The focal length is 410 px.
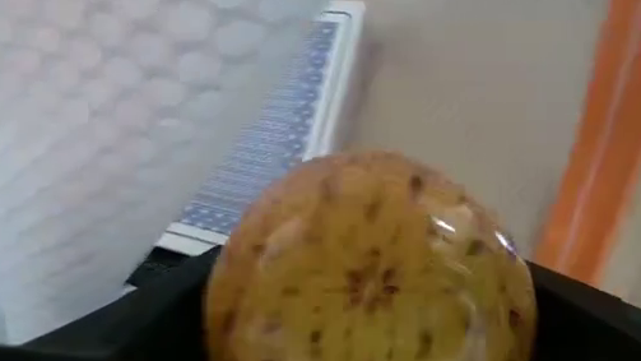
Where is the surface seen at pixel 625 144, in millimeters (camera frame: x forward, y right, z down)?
(127, 92, -11)

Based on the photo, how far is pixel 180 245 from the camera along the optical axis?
145 mm

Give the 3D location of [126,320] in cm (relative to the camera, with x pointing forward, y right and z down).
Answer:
(6.3, -3.0, 2.2)

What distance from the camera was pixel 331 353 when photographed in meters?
0.07

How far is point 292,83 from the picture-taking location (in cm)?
15.3

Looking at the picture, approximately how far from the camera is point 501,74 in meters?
0.14

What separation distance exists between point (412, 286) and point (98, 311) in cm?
5.2

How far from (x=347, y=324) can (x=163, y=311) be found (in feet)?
0.10

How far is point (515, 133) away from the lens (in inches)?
5.21

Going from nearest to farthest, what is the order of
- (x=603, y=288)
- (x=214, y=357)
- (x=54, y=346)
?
(x=54, y=346), (x=214, y=357), (x=603, y=288)

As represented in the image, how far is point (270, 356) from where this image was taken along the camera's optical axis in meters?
0.07

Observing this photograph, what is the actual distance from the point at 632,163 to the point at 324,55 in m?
0.10

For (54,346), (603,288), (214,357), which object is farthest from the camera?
(603,288)

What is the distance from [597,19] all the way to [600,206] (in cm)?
6.1

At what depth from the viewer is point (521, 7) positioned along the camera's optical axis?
0.14 m

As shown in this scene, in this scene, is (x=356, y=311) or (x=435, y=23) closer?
(x=356, y=311)

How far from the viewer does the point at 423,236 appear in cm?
6.9

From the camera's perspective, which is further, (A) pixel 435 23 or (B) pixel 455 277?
(A) pixel 435 23

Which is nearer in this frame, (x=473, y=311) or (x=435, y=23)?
(x=473, y=311)

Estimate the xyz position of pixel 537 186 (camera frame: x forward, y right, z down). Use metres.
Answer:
(0.128, 0.066, 0.002)

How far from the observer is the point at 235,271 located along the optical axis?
7.3 centimetres

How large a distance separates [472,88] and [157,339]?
0.392 feet

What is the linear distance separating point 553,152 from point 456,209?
7.7 centimetres
